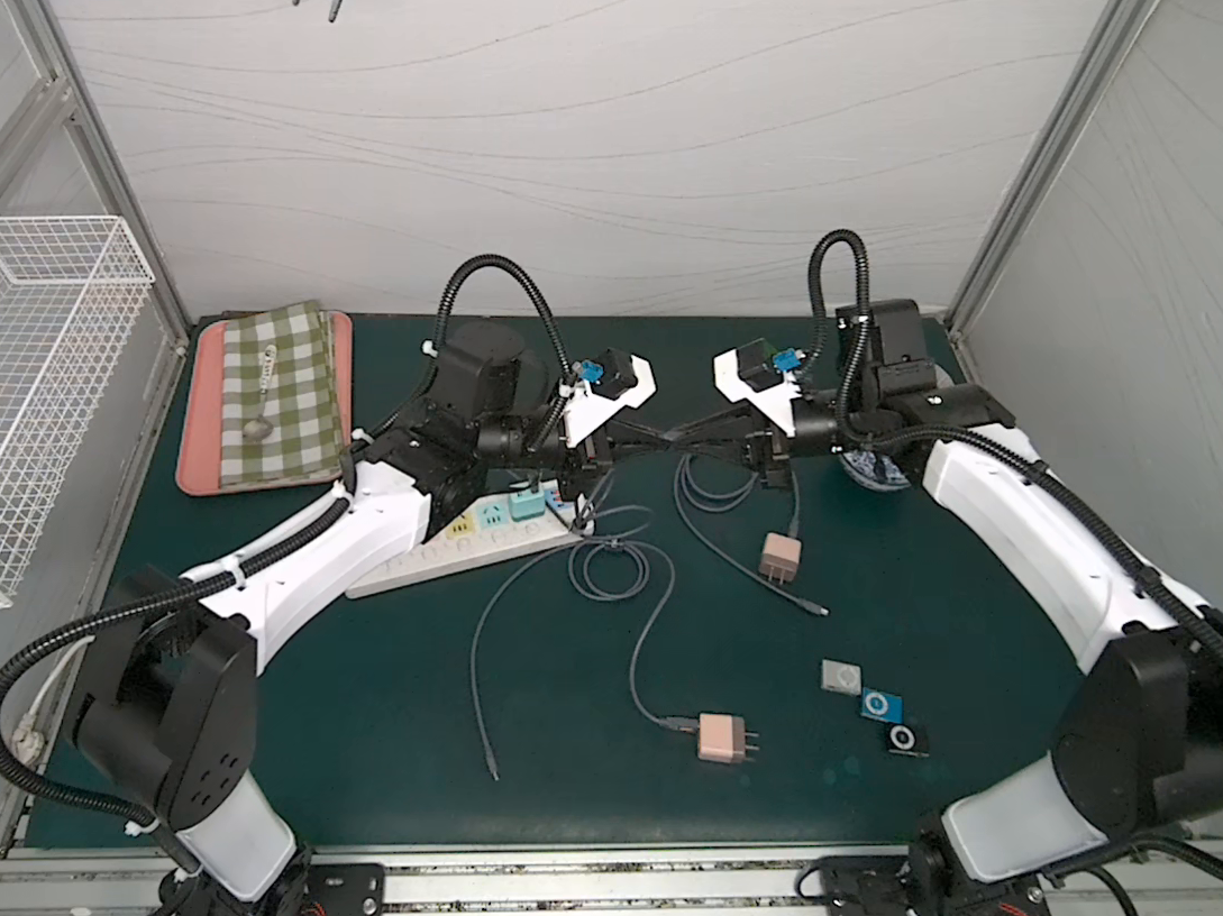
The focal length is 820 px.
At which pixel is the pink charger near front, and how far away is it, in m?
(722, 738), 0.828 m
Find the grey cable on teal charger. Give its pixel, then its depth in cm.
(476, 713), 87.4 cm
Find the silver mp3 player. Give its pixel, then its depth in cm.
(836, 676), 89.0 cm
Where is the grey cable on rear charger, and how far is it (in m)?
(680, 466), 1.060 m
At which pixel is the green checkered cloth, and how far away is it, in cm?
(306, 405), 111.6 cm
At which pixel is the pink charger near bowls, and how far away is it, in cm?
(779, 553), 97.5 cm
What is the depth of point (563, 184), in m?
1.136
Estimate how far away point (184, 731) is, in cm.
44.7
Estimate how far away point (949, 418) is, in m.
0.602
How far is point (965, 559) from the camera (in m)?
0.561
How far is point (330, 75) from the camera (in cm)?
97.2
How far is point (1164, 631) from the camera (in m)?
0.454
